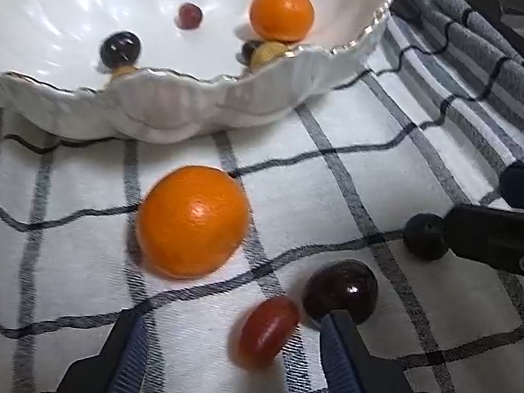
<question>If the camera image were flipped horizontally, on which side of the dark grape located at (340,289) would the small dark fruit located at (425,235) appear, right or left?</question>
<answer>left</answer>
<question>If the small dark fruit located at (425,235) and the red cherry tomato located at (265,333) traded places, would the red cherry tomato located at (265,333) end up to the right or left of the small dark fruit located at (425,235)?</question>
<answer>right</answer>
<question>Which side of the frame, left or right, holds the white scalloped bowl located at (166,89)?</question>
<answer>left</answer>
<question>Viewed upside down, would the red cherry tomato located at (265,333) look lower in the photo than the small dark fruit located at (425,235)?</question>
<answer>no</answer>
